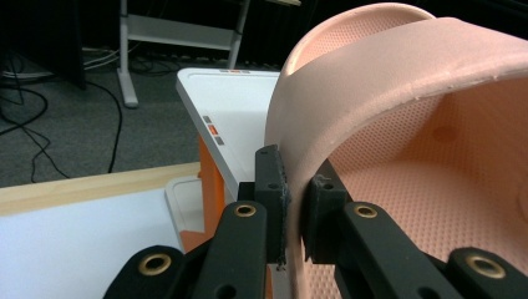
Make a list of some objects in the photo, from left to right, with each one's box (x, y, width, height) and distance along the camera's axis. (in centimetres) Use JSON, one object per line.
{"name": "black monitor", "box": [0, 0, 86, 88], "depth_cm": 123.5}
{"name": "black cable", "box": [0, 88, 70, 95], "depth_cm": 120.6}
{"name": "black cable", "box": [0, 74, 64, 14], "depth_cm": 150.5}
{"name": "white metal stand", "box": [117, 0, 133, 108], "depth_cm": 165.1}
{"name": "black cable", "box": [130, 55, 52, 22], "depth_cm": 200.7}

